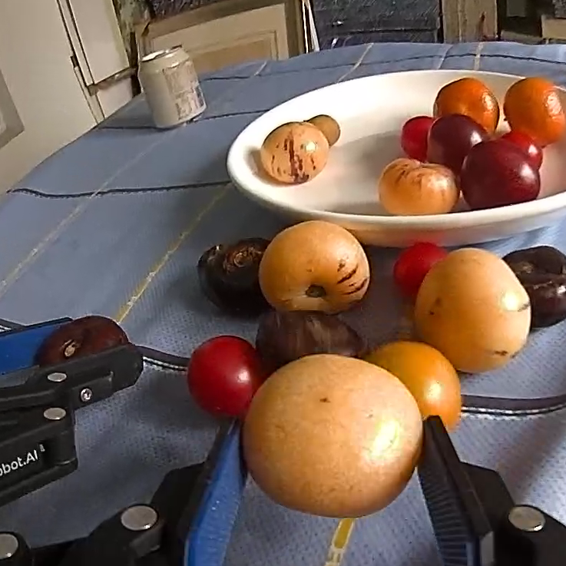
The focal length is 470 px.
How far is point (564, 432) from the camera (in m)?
0.15
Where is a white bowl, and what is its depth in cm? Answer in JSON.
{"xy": [369, 109], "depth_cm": 36.9}
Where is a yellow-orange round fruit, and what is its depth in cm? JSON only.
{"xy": [331, 431], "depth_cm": 10.3}
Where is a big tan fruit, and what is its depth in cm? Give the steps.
Position in the image: (472, 307)
Edges: (428, 272), (521, 348)
Size in the image = √((521 − 428)² + (348 − 272)²) = 120 px
Physical size ≈ 4.4 cm
Depth = focal length × physical size / size in the image = 470 × 4.4 / 120 = 17.2 cm
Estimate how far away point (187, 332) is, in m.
0.23
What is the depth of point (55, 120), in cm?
124.7
